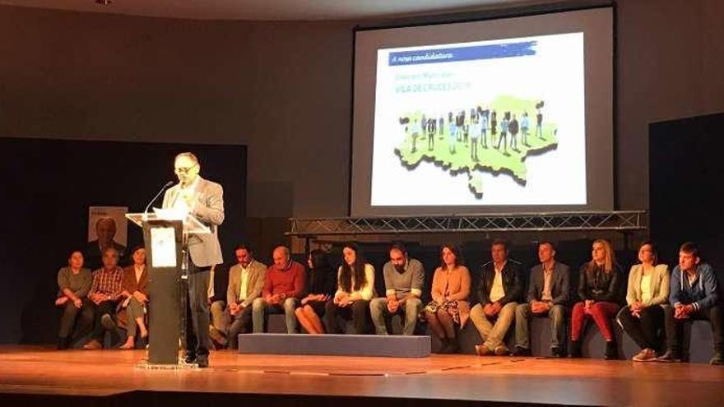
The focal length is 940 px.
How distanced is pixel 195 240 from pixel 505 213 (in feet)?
14.2

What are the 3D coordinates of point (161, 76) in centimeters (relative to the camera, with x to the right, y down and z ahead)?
(-222, -141, 1038)

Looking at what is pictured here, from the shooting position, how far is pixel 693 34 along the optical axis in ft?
28.7

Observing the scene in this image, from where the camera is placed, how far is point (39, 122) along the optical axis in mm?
10156

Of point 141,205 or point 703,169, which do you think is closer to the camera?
point 703,169

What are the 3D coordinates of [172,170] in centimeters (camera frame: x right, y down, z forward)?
(-199, -35, 986)

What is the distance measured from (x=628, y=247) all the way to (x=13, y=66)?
6613 mm

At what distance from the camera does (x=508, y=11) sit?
31.2ft

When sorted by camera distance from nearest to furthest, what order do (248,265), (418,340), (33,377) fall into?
1. (33,377)
2. (418,340)
3. (248,265)

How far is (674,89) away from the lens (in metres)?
8.82

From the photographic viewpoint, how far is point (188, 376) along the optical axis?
464cm

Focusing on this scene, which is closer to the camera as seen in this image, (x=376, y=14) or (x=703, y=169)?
(x=703, y=169)

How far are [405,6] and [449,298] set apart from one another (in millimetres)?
3183

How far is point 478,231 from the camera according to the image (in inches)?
355

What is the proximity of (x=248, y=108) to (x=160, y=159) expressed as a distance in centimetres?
120

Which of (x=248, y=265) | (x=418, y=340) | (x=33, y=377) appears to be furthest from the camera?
(x=248, y=265)

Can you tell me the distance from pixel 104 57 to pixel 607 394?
7944 millimetres

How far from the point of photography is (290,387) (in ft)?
13.1

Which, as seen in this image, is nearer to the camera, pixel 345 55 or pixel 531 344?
pixel 531 344

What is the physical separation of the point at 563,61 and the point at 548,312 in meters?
2.43

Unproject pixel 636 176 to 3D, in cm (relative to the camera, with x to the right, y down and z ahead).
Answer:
(261, -26, 891)

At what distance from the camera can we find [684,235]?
26.0ft

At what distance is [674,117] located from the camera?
8.79 m
